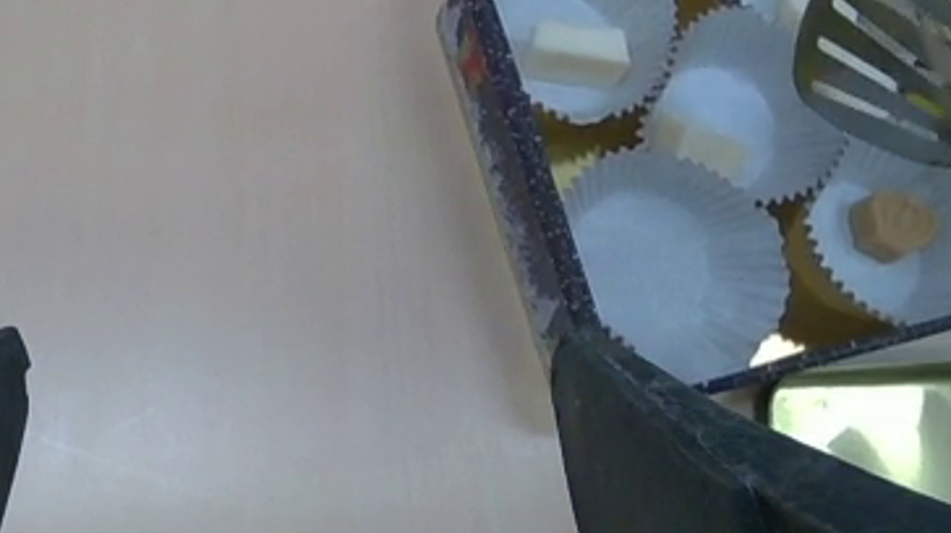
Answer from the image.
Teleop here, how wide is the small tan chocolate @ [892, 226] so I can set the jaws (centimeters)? 3.0 centimeters
